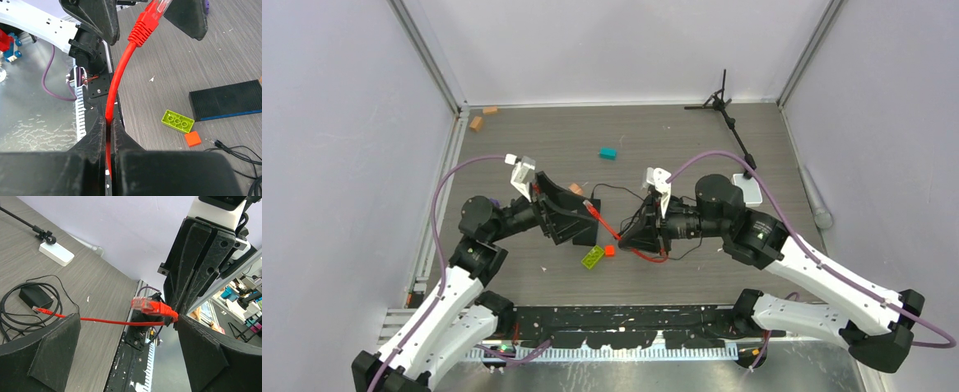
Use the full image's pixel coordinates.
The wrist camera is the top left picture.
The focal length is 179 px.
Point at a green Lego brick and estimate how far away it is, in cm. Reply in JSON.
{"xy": [177, 121], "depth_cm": 40.8}
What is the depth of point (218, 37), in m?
0.47
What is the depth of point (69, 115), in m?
0.52
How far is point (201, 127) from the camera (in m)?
0.39
